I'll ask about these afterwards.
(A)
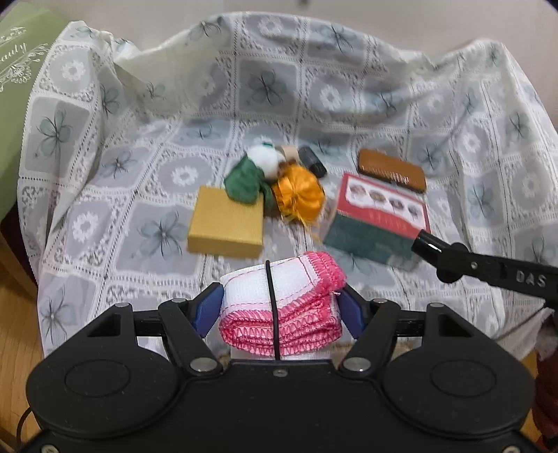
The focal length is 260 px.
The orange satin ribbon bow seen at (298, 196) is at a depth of 13.4 inches.
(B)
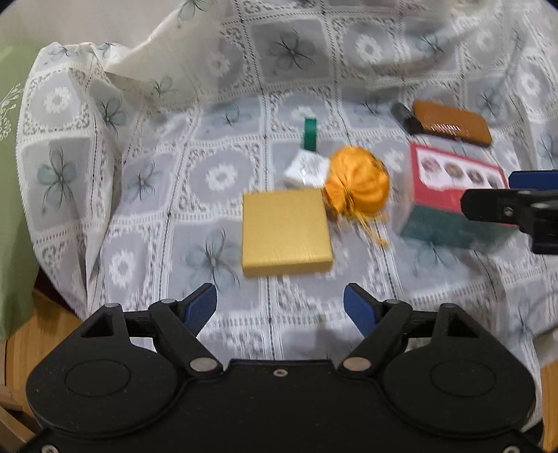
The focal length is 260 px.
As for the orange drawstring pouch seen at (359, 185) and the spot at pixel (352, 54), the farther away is the spot at pixel (352, 54).
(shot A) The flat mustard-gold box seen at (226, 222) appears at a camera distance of 11.7 inches.
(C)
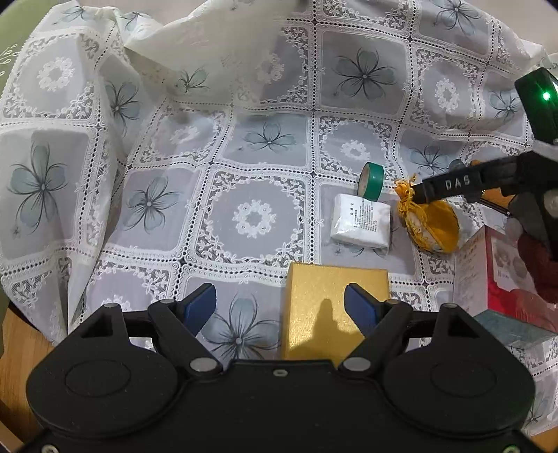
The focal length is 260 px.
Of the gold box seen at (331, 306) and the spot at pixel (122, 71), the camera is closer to the gold box seen at (331, 306).
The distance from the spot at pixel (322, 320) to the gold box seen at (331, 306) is 0.5 inches.
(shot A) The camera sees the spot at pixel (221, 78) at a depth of 16.9 inches.
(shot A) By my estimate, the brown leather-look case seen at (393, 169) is 19.4 inches from the camera.
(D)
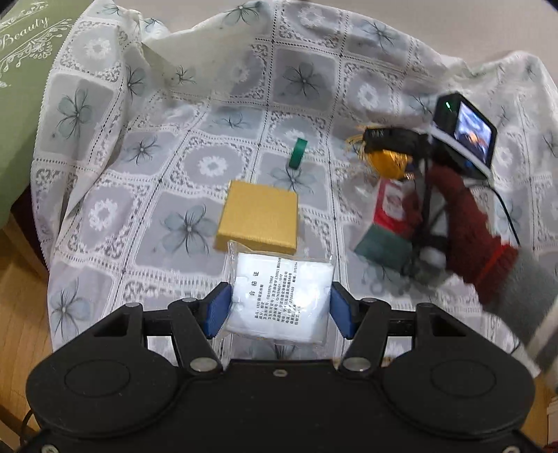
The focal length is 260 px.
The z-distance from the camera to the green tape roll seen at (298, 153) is 15.4 inches.
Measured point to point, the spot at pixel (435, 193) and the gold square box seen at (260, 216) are 7.5 inches apart.
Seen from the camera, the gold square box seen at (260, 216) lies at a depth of 11.3 inches.
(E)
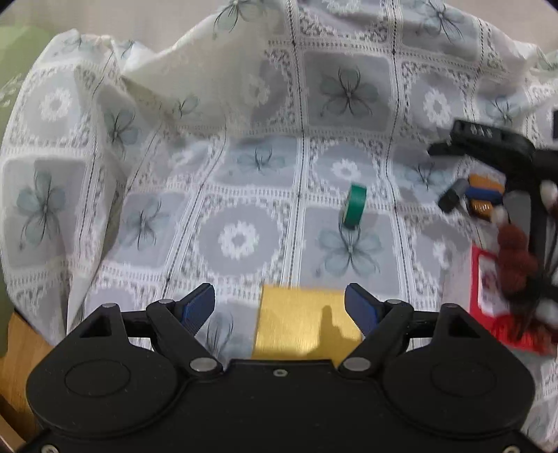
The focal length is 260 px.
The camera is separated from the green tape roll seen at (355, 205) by 10.6 inches.
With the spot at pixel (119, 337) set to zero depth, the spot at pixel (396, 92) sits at 7.8 inches.
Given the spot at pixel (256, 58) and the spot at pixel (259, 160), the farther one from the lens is the spot at pixel (259, 160).
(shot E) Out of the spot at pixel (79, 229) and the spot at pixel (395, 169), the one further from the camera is the spot at pixel (395, 169).
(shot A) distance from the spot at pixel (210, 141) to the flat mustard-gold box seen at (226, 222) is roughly 9.6 inches
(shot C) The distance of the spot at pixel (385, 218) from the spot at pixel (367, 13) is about 9.4 inches.
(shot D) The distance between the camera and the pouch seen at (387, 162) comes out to 14.2 inches.
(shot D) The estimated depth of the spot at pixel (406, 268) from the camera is 12.0 inches.
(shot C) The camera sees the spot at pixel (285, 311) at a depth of 8.1 inches.
